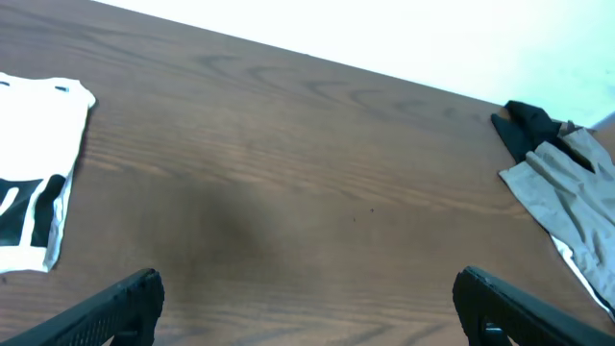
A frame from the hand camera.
The Euclidean distance from the gripper fingertips to the cloth @ (x=45, y=105) is 43.0 centimetres.
